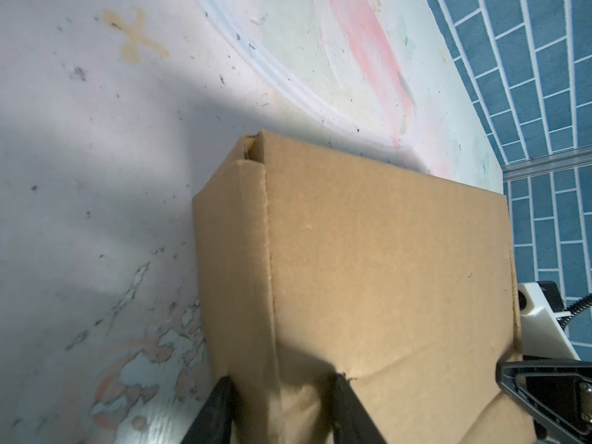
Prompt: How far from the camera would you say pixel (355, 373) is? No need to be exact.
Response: 0.10 meters

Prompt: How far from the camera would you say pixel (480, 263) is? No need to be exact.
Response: 0.22 meters

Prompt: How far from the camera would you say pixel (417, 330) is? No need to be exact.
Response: 0.14 meters

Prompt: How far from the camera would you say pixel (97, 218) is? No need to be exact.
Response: 0.09 meters

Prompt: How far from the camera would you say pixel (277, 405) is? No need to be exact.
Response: 0.07 meters

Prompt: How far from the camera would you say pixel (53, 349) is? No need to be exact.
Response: 0.07 meters

